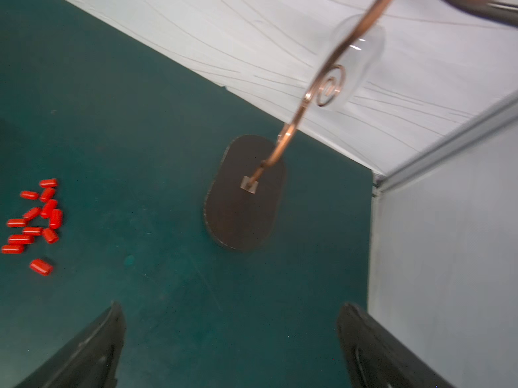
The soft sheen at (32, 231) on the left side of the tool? yes
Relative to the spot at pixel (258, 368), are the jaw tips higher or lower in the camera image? The jaw tips are higher in the camera image.
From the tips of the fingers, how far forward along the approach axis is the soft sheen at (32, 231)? That'd be 188 millimetres.
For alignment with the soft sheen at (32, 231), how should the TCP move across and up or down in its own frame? Move 270 millimetres left and 93 millimetres down.
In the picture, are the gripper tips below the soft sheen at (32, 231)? Yes.
